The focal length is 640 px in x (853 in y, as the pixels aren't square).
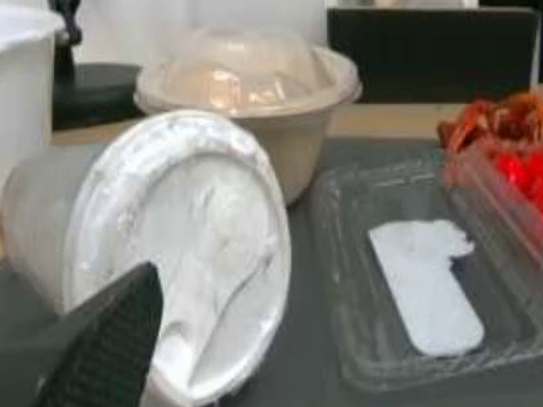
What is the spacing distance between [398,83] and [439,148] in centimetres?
15.8

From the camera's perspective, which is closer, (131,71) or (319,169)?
(319,169)

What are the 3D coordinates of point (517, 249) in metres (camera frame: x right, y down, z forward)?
(0.129, 0.018, 0.321)

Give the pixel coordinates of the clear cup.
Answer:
(158, 253)

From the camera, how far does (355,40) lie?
677 millimetres

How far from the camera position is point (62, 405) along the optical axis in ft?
0.289

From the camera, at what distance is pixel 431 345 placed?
10.80 inches

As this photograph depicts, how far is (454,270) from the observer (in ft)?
1.081

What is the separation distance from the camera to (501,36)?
2.179 feet

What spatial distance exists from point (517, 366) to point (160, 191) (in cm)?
15.4

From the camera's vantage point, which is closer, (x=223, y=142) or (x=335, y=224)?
(x=223, y=142)

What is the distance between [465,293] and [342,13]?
40.6 centimetres

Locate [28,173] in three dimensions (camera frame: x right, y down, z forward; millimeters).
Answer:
(-110, -11, 315)

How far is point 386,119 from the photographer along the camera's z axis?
62.9 centimetres

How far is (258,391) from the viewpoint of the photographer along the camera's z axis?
261 mm

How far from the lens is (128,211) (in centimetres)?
22.2

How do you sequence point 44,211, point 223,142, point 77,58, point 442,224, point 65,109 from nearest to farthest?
point 223,142, point 44,211, point 442,224, point 65,109, point 77,58

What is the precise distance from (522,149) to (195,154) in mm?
272
